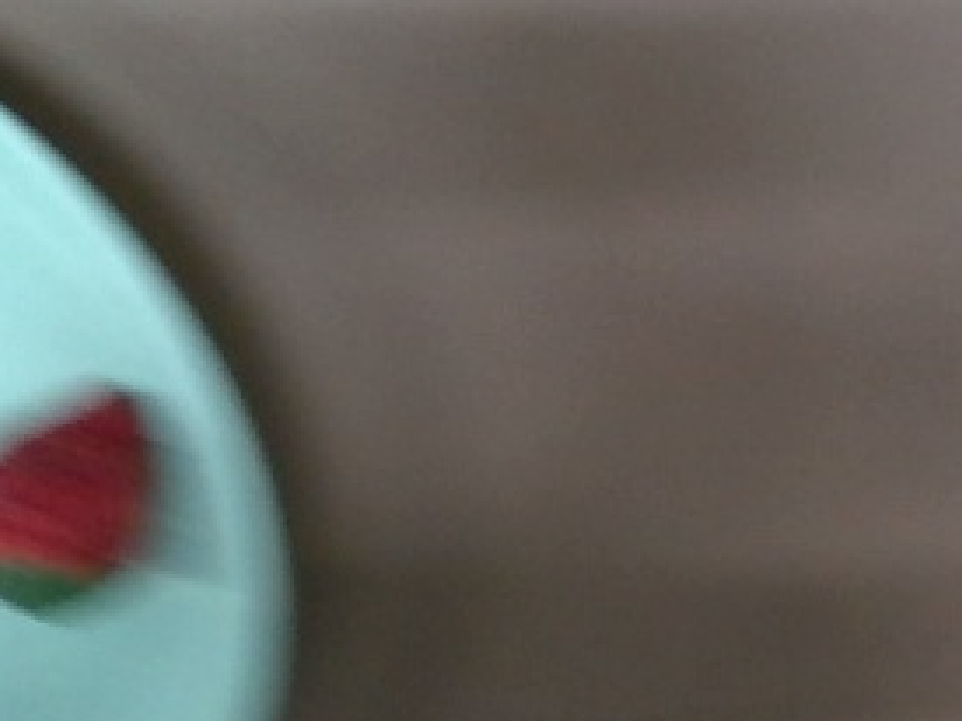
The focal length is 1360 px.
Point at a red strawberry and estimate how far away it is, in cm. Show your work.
Location: (54, 519)
Edge pixels: (24, 432), (99, 583)
Span in the image = √((99 - 24)² + (583 - 432)²) = 169 px
True span ≈ 2.8 cm
Distance from the camera = focal length × true span / span in the image = 1360 × 2.8 / 169 = 22.5 cm
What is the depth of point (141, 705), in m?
0.252
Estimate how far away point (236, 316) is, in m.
0.234
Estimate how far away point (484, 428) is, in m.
0.246
